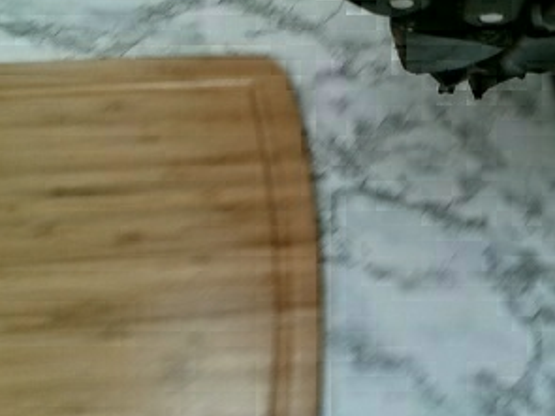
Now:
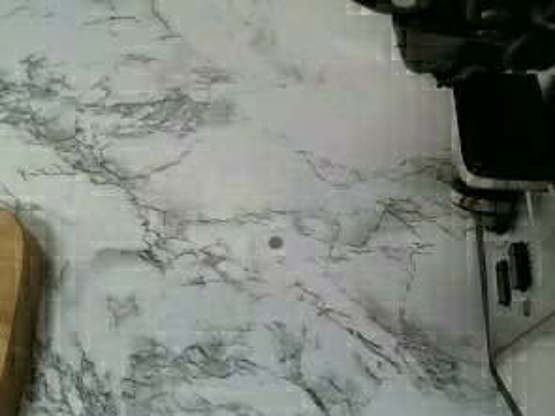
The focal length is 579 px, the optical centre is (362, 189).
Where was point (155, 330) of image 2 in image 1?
[362, 113]
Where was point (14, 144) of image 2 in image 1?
[236, 16]
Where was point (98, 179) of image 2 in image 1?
[297, 31]
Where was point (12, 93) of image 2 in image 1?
out of view
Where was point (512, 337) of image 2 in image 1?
out of view
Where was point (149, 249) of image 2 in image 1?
[343, 68]
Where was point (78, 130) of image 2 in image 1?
[271, 1]
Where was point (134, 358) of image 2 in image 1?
[356, 129]
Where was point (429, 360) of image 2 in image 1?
[519, 105]
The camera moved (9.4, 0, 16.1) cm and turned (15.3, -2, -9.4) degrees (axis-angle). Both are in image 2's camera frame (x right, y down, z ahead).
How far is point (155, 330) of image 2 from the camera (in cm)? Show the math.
Same point in image 1: (362, 113)
Lens distortion: small
Without the rotation = (362, 113) rotated by (-15.3, 2, 9.4) degrees = (382, 271)
Parallax in x = 382 - 155 = 227 px
Pixels from centre = 382 - 362 = 20 px
Depth = (focal length × move right - pixels from centre × move ahead) / parallax = (579 × 9.4 - 20 × 16.1) / 227 = (5442.6 - 322) / 227 = 5120.6 / 227 = 22.6 cm
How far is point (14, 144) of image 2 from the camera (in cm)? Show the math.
Same point in image 1: (236, 16)
Lens distortion: small
Without the rotation = (236, 16) rotated by (-15.3, 2, 9.4) degrees = (278, 160)
Parallax in x = 278 - 14 = 264 px
Pixels from centre = 278 - 362 = -84 px
Depth = (focal length × move right - pixels from centre × move ahead) / parallax = (579 × 9.4 - (-84) × 16.1) / 264 = (5442.6 - (-1352.4)) / 264 = 6795 / 264 = 25.7 cm
